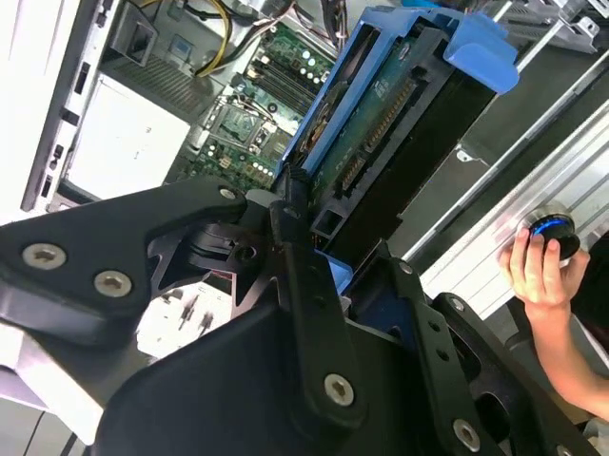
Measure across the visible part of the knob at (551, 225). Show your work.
Actual size ~ 7.3 cm
Endpoints: (535, 210), (577, 249)
Apparent size = sqrt((577 - 535)**2 + (249 - 210)**2) = 57 px
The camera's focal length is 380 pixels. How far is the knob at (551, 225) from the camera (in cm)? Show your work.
Depth = focal length * actual size / apparent size = 380 * 7.3 / 57 = 48.7 cm
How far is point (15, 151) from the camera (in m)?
0.318
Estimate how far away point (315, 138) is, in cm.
16.3
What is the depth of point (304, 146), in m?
0.174
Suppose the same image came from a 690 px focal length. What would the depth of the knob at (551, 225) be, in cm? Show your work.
Depth = focal length * actual size / apparent size = 690 * 7.3 / 57 = 88.4 cm
